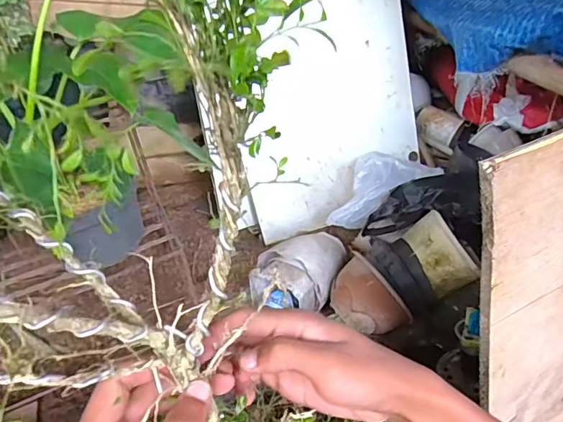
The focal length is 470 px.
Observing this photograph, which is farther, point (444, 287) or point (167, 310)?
point (167, 310)

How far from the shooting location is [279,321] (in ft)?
1.020

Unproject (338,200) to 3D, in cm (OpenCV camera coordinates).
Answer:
(18.3, -3.3, 146.7)

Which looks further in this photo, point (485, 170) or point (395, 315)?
point (395, 315)

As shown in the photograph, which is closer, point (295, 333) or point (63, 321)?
point (63, 321)

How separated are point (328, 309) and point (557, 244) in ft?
2.202

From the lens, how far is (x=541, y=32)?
94.1 centimetres

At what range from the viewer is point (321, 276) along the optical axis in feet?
3.757

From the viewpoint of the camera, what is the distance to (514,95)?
1.363 meters

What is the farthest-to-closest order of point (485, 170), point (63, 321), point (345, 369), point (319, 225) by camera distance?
1. point (319, 225)
2. point (485, 170)
3. point (345, 369)
4. point (63, 321)

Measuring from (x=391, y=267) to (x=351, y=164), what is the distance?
1.523ft

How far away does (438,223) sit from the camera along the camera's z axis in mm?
1047

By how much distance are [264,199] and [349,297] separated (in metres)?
0.454

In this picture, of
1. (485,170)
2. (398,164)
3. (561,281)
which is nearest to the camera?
(485,170)

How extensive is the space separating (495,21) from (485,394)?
83.0 cm

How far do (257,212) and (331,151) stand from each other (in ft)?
0.953

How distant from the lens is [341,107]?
1413 mm

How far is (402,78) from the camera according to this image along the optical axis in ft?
4.685

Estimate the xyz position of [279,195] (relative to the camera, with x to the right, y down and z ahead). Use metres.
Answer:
(0.001, -0.046, 1.414)

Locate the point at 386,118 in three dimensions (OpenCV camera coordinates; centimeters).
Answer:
(33.4, -28.9, 145.8)

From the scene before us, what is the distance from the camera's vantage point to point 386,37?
1377mm

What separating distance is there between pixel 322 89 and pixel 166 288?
736 millimetres

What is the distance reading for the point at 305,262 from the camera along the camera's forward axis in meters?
1.134
